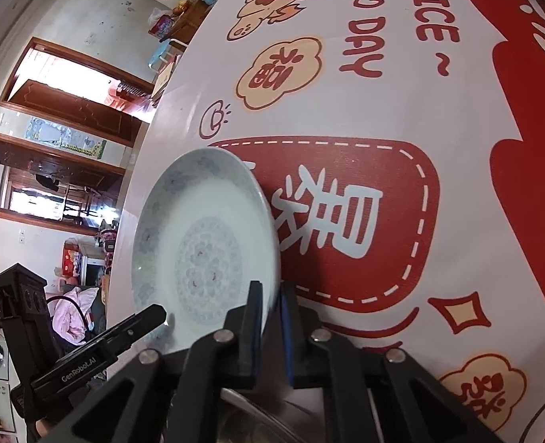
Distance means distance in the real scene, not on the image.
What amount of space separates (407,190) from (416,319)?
0.063m

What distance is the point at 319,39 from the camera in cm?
15.8

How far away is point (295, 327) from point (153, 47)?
3719 millimetres

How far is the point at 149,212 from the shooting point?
211 millimetres

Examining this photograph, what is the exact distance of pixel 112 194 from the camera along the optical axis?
3084 mm

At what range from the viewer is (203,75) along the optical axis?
0.263m

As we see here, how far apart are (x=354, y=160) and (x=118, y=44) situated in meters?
3.563

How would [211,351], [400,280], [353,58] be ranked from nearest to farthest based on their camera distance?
[211,351]
[400,280]
[353,58]

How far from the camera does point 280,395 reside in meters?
0.127

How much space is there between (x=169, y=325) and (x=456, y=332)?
8.25 inches

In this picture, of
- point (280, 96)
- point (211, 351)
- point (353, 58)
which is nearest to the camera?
point (211, 351)

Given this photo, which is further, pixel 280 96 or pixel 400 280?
pixel 280 96

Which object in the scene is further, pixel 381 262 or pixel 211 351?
pixel 381 262

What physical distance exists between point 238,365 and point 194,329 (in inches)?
4.69

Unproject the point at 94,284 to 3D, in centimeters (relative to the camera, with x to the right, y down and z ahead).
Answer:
(-190.8, 67.1, 204.2)

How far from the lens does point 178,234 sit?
20.4 centimetres

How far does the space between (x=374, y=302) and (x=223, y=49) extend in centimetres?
31.6

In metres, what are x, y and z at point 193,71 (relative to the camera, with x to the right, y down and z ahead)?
(-0.113, -0.215, 0.287)

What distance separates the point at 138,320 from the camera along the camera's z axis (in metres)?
0.169

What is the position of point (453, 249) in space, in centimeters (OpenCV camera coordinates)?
(8.3, 1.2, 8.9)

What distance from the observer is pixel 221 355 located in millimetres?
71

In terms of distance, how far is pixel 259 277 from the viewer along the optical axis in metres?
0.141

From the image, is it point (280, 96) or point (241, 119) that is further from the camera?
point (241, 119)
